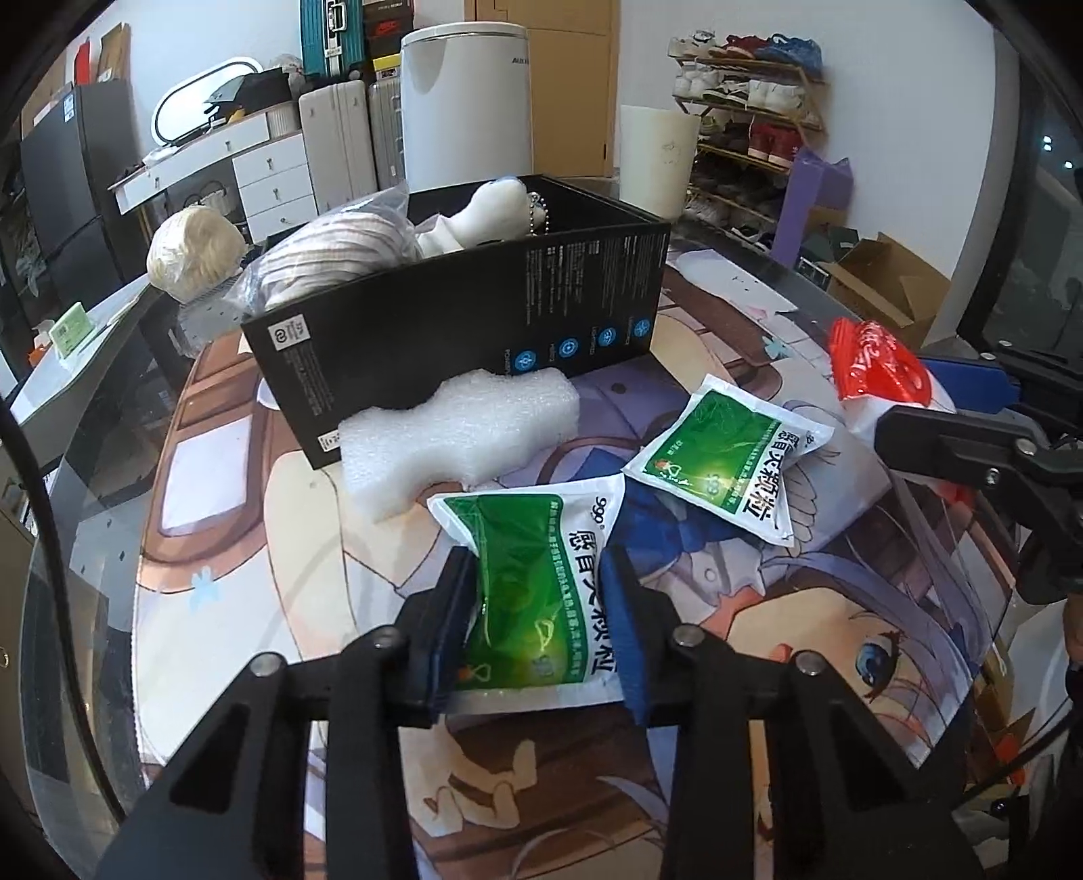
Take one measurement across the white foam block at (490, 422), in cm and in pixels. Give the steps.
Real size ~ 9.2 cm
Opposite edges: (343, 477), (577, 391)
Size in pixels = sqrt((577 - 343)**2 + (477 - 391)**2) = 249 px
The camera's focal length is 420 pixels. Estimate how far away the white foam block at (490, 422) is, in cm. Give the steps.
Depth = focal length * real size / size in pixels = 420 * 9.2 / 249 = 15.5 cm
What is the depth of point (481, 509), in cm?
12.7
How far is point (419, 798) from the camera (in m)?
0.08
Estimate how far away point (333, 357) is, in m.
0.13
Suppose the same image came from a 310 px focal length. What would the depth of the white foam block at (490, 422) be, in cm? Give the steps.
Depth = focal length * real size / size in pixels = 310 * 9.2 / 249 = 11.5 cm
